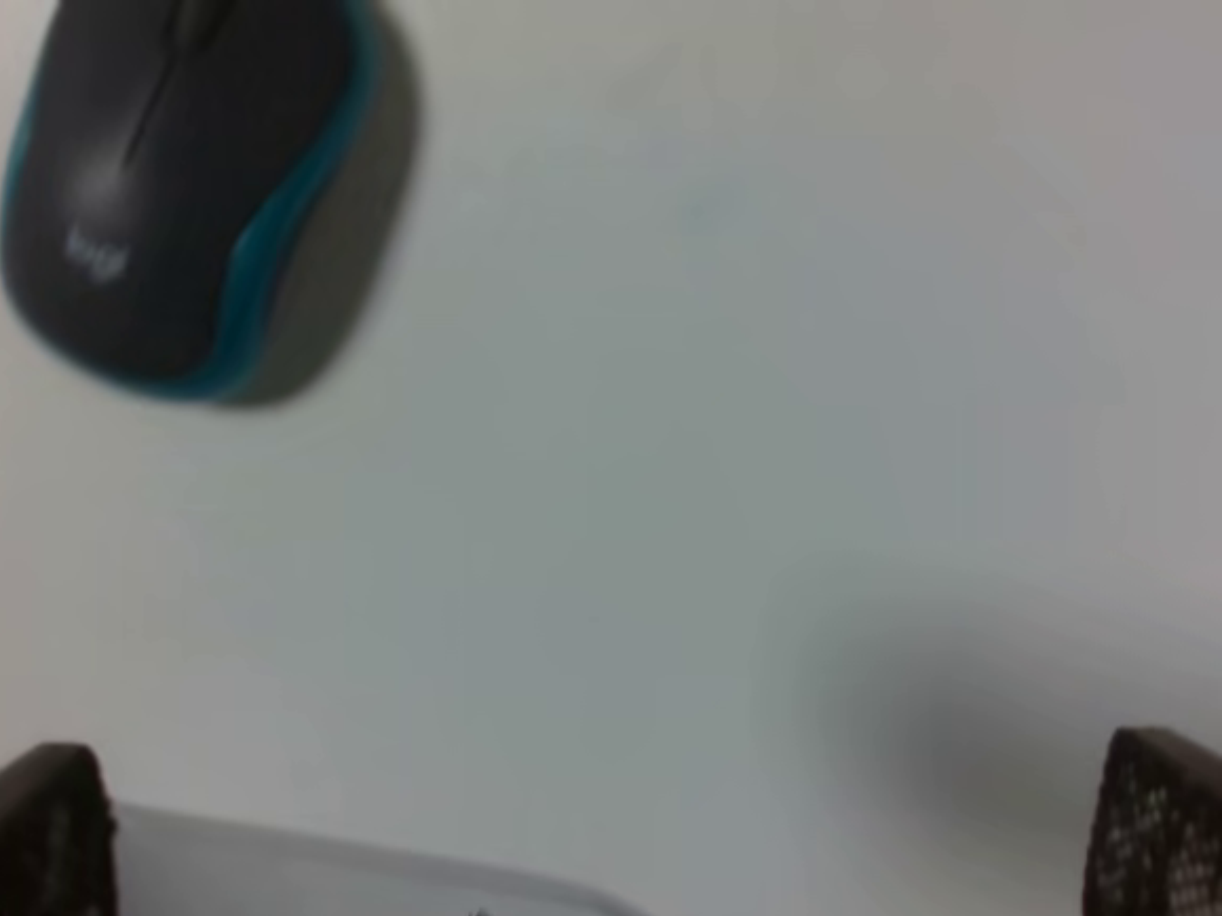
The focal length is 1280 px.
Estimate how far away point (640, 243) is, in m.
0.261
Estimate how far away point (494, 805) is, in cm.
29.7
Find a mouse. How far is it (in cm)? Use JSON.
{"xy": [188, 127], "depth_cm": 23.3}
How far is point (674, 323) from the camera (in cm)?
26.4
